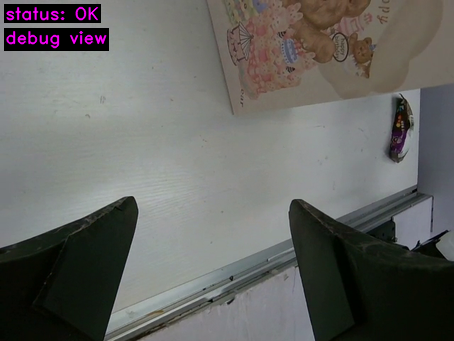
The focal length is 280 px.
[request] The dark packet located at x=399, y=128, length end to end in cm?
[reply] 11.5
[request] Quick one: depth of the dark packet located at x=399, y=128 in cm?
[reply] 52.4
